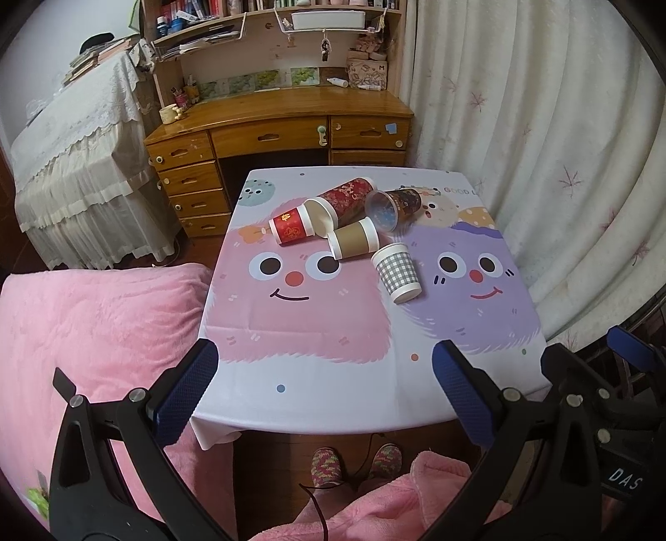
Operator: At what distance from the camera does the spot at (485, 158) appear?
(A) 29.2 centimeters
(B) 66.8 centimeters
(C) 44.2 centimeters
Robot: B
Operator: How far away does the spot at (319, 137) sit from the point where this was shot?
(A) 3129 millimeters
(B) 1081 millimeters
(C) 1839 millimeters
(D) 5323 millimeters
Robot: B
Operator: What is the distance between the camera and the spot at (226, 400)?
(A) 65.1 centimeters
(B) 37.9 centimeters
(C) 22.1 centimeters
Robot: B
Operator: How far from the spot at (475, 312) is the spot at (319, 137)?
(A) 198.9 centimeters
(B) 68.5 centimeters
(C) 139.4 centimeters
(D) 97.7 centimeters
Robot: D
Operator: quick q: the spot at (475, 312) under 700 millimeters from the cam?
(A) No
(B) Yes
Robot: B
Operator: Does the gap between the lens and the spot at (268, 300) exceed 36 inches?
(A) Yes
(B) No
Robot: B
